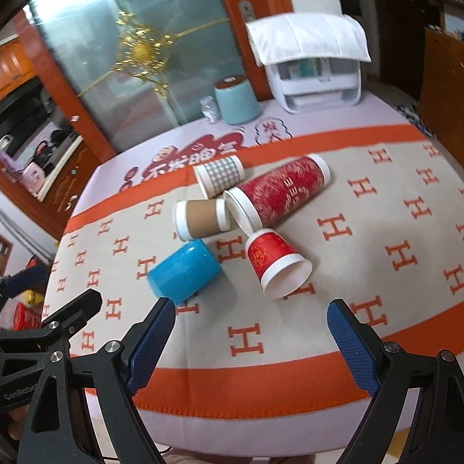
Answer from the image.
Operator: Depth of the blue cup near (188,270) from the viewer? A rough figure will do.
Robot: I'd estimate 32cm.
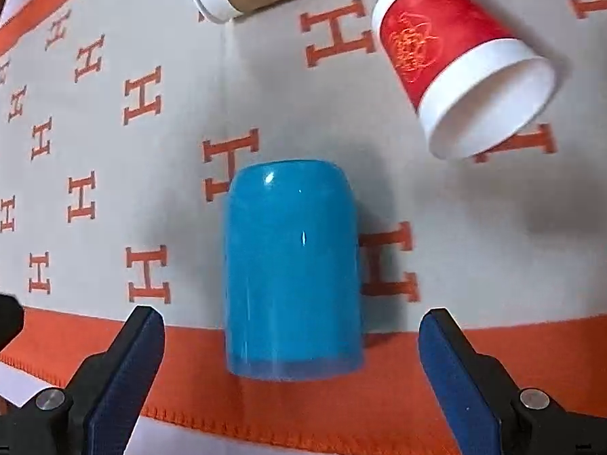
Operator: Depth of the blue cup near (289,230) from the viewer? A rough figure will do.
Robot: I'd estimate 20cm.
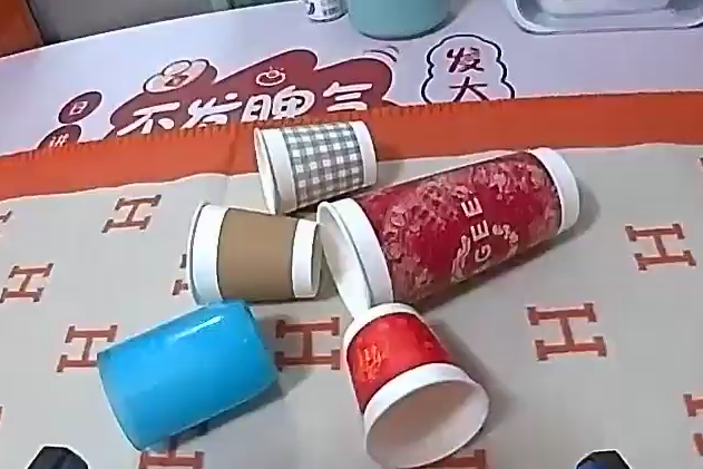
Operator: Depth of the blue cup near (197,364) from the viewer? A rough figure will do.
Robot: I'd estimate 43cm.
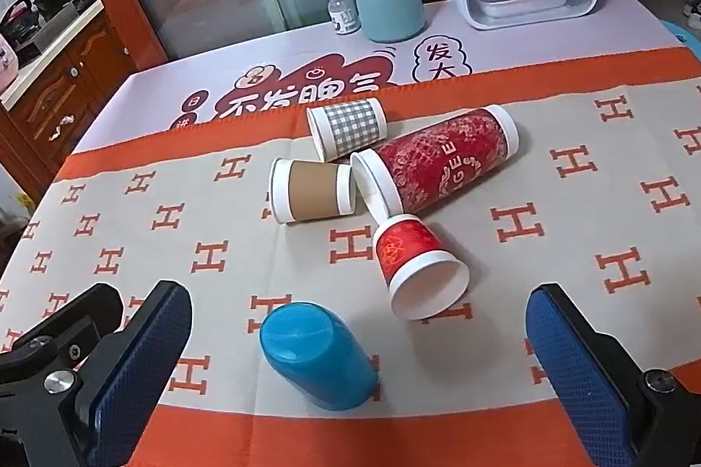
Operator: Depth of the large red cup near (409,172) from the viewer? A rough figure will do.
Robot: I'd estimate 44cm.
